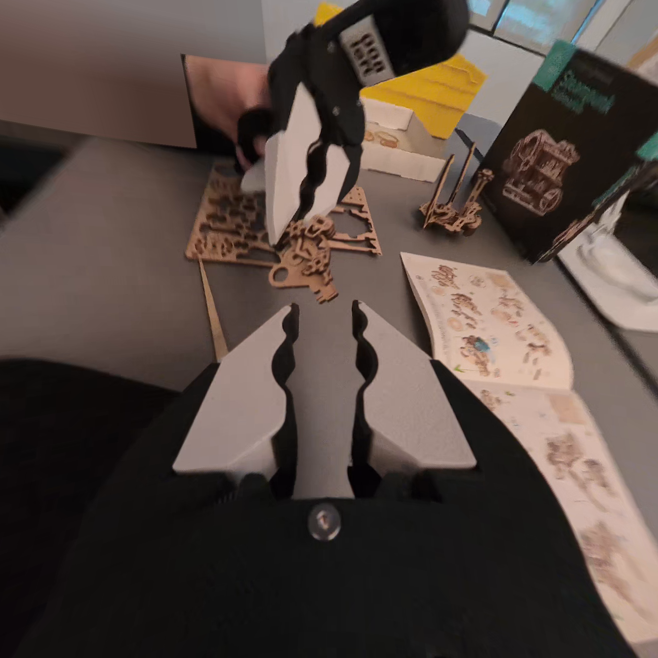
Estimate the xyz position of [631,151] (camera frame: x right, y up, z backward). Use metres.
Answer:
(0.285, 0.167, -0.260)

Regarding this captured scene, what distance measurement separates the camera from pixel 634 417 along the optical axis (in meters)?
0.253

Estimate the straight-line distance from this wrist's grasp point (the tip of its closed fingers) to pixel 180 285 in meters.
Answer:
0.131

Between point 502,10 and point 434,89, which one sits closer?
point 434,89

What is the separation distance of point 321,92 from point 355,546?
241mm

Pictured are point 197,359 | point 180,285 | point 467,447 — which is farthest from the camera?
point 180,285

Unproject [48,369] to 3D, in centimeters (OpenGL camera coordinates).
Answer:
(-14.6, -2.1, -14.4)

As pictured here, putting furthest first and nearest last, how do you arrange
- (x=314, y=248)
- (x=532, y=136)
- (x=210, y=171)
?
(x=532, y=136), (x=210, y=171), (x=314, y=248)

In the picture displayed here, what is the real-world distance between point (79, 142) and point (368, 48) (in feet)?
0.975

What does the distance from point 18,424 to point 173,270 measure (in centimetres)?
13.2

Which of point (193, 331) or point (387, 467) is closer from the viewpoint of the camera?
point (387, 467)

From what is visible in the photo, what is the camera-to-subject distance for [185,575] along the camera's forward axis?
1.72 inches

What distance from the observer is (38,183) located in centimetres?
38.1

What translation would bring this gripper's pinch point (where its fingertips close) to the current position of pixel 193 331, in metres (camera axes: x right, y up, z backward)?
(-0.095, -0.015, -0.043)

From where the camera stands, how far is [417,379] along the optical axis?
8.6cm

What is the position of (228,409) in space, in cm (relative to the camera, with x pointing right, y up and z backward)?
(-2.8, -2.2, -7.7)

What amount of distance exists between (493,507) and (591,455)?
0.805ft

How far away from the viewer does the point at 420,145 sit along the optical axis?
18.39 inches

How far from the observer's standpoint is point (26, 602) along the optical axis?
0.100 m

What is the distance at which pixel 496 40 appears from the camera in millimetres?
2233

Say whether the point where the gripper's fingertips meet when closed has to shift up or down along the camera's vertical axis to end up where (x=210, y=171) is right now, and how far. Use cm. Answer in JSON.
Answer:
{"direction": "up", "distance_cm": 16.5}

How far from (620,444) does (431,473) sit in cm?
28.7

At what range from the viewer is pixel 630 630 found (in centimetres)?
15.9

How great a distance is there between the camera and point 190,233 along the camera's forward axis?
25.0 cm

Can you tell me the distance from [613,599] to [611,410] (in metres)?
0.151

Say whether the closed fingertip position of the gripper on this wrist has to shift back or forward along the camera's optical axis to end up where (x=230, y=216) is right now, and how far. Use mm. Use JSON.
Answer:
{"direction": "forward", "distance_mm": 124}

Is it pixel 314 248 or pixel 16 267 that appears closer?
pixel 314 248
